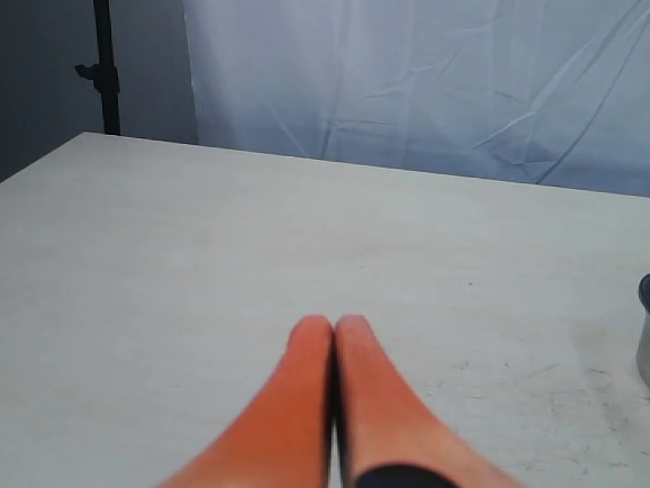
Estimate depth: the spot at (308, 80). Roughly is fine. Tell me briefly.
Roughly 0.72 meters from the viewpoint.
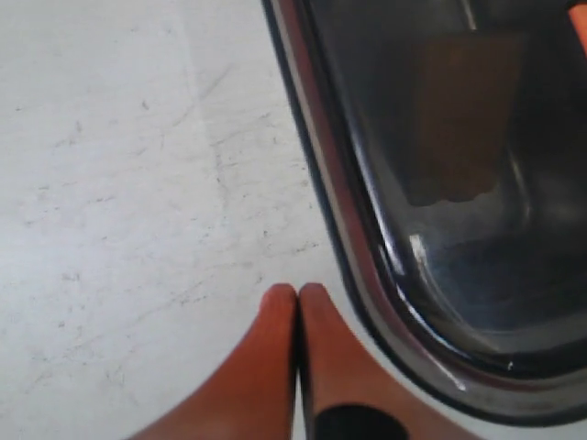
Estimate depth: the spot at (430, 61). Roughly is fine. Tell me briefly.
Roughly 0.18 meters from the viewpoint.
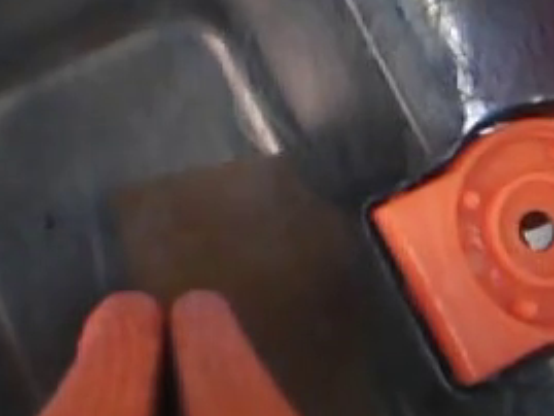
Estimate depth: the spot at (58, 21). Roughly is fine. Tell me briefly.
Roughly 0.15 meters from the viewpoint.
